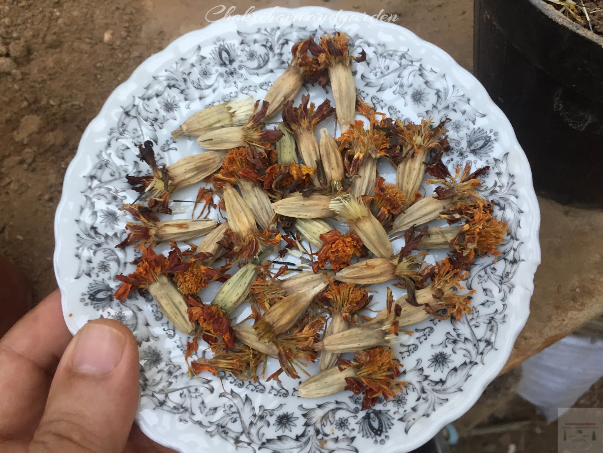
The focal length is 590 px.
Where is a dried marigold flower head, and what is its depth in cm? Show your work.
Position in the image: (162, 228)
Opposite edges: (126, 227), (215, 227)
Apparent size = 215 - 126 = 89 px
Actual size: about 2.8 cm
Depth = focal length * actual size / apparent size = 590 * 2.8 / 89 = 18.6 cm
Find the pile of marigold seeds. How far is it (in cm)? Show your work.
Position in the image: (295, 223)
Opposite edges: (120, 244), (491, 208)
Apparent size = sqrt((491 - 120)^2 + (244 - 208)^2) = 373 px
Actual size: about 11.7 cm
Depth = focal length * actual size / apparent size = 590 * 11.7 / 373 = 18.5 cm
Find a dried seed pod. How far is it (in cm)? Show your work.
Position in the image: (359, 379)
Opposite edges: (299, 388), (399, 370)
Apparent size = sqrt((399 - 299)^2 + (388 - 370)^2) = 102 px
Actual size: about 3.0 cm
Depth = focal length * actual size / apparent size = 590 * 3.0 / 102 = 17.4 cm
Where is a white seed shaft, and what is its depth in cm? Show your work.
Position in the image: (343, 93)
Opposite edges: (339, 63), (346, 130)
Apparent size = sqrt((346 - 339)^2 + (130 - 63)^2) = 67 px
Actual size: about 2.2 cm
Depth = focal length * actual size / apparent size = 590 * 2.2 / 67 = 19.4 cm
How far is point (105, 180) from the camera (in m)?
0.190
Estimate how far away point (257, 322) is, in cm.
17.8
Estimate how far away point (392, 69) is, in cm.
19.7
